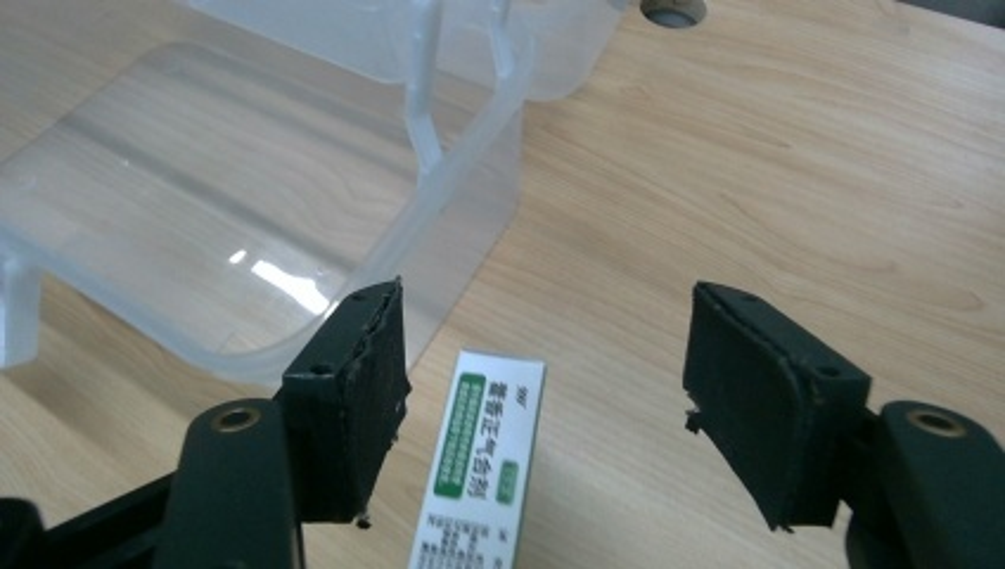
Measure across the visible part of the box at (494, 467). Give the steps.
Actual size ≈ 2.7 cm
Endpoints: (434, 457), (528, 473)
Size in the image = √((528 − 434)² + (473 − 457)²) = 95 px
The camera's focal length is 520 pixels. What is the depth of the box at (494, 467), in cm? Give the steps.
Depth = focal length × actual size / size in the image = 520 × 2.7 / 95 = 14.8 cm
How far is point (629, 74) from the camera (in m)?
0.35
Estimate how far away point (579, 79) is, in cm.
35.2
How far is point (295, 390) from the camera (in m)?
0.07
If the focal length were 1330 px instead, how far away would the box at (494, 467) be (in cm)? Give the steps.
Depth = focal length × actual size / size in the image = 1330 × 2.7 / 95 = 37.8 cm
